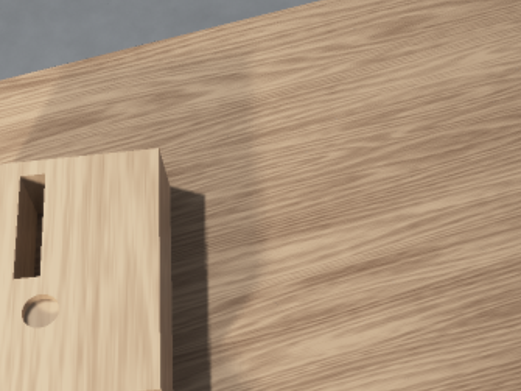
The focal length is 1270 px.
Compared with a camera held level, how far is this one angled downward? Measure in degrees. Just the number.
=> 57
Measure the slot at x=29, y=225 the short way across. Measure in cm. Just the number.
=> 2
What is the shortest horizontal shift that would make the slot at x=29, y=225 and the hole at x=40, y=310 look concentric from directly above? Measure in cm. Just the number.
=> 8
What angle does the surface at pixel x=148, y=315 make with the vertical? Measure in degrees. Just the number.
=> 90
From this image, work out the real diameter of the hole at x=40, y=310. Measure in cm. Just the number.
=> 3
